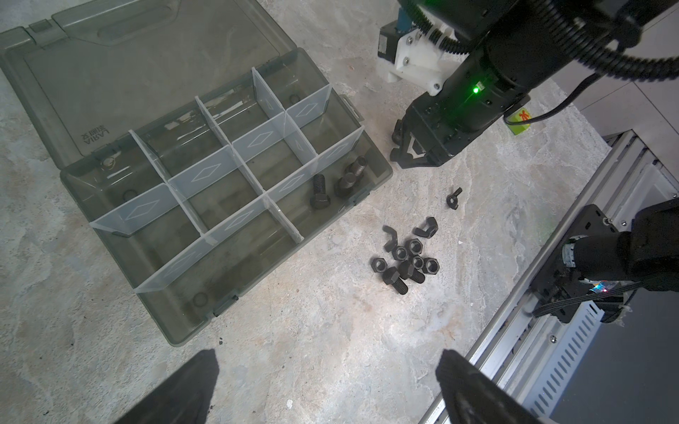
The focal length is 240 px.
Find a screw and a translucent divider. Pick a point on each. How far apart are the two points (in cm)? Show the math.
Screw: pixel (319, 200), depth ≈ 30.0 cm
Translucent divider: pixel (133, 215), depth ≈ 24.4 cm
Difference in the image plane ≈ 19.0 cm
Depth difference = 30.0 − 24.4 = 5.6 cm
Distance = √(difference in the image plane² + depth difference²) = √(19.0² + 5.6²) = 19.8 cm
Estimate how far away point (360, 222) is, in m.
0.328
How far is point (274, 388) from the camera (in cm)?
26.9
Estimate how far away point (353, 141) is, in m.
0.304
